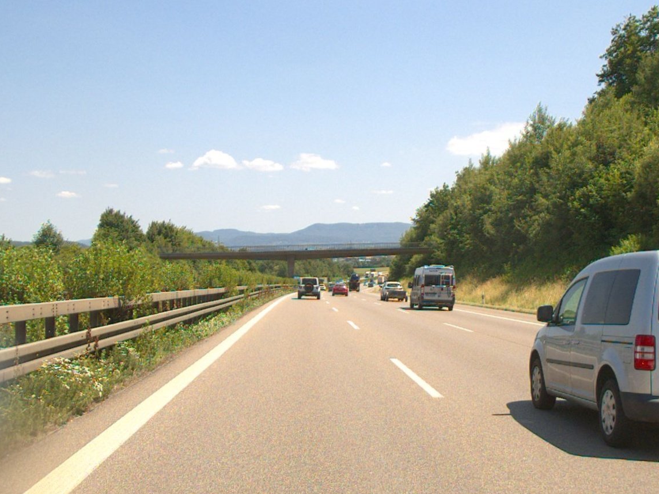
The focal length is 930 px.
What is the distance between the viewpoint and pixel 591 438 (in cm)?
922

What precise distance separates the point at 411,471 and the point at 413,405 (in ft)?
13.4

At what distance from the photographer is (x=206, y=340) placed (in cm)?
2272

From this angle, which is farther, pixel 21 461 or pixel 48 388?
pixel 48 388

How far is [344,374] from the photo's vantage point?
1509cm

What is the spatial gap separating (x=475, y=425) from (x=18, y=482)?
491cm

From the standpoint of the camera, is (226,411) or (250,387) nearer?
(226,411)

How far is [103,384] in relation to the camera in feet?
34.8

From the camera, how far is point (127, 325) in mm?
15729

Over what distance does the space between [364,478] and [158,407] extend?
172 inches

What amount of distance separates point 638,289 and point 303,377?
6878 millimetres

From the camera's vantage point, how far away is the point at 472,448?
8.52 metres

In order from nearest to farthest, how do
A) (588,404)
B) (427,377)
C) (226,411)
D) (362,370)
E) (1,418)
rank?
(1,418) → (588,404) → (226,411) → (427,377) → (362,370)

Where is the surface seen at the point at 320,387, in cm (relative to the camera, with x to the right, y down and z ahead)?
(-12, 190, 1308)

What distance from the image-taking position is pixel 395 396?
40.1 ft

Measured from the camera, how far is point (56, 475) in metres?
7.01

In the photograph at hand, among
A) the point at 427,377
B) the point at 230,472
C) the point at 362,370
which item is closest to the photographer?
the point at 230,472

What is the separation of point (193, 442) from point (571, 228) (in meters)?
63.4

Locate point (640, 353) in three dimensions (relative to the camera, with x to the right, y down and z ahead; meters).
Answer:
(2.76, 0.90, 8.25)

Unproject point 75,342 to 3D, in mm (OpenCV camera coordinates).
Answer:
(-3418, 1226, 12454)

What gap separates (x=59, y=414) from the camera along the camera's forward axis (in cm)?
951

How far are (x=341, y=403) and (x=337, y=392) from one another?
1.05m

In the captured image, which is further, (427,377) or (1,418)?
(427,377)
